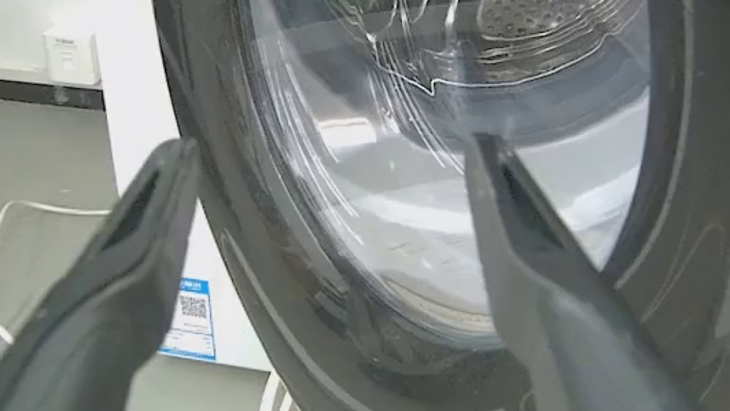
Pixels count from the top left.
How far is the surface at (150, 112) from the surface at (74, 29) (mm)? 728 millimeters
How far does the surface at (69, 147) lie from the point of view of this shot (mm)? 1127 millimeters
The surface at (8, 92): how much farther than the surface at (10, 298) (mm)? 427 millimeters
